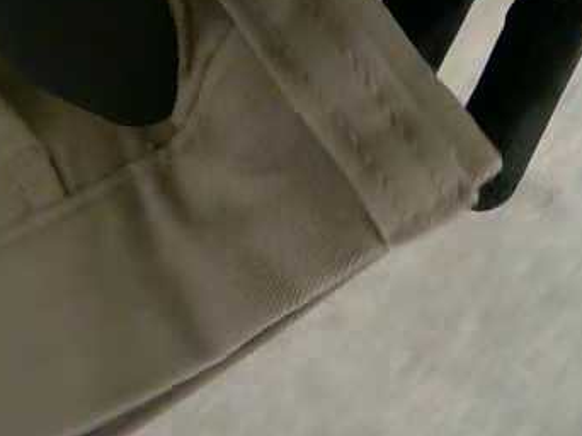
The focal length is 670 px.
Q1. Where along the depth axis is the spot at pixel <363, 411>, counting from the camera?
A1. About 63.6cm

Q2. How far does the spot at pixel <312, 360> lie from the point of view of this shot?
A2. About 64.9cm

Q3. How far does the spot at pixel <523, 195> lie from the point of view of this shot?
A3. About 64.2cm

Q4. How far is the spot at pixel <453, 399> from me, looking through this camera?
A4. About 62.6cm

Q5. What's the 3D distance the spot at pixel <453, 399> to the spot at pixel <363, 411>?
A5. About 8.3cm

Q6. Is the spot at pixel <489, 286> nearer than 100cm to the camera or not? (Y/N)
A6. Y

